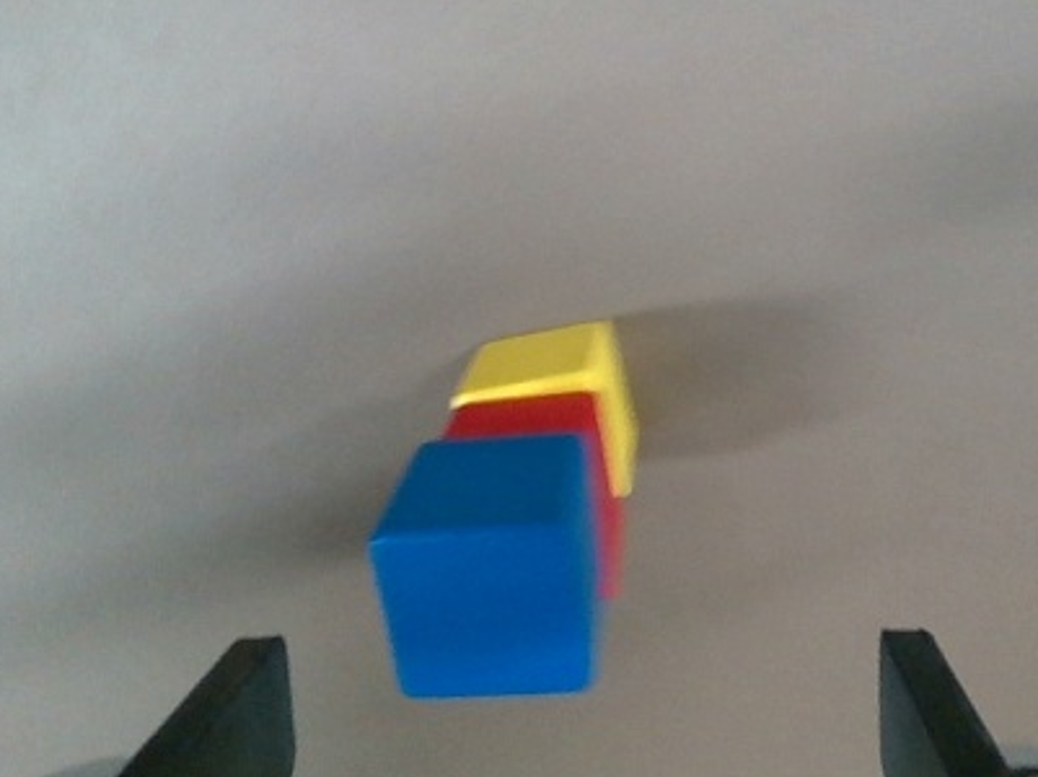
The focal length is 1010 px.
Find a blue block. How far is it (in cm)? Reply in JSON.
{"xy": [480, 545], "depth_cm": 24.7}
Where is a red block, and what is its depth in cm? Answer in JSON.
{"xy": [573, 410], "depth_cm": 32.1}
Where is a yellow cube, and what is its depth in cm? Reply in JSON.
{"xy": [560, 358], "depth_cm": 35.7}
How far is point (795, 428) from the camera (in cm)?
38.9
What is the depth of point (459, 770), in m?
0.452
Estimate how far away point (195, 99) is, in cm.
35.7
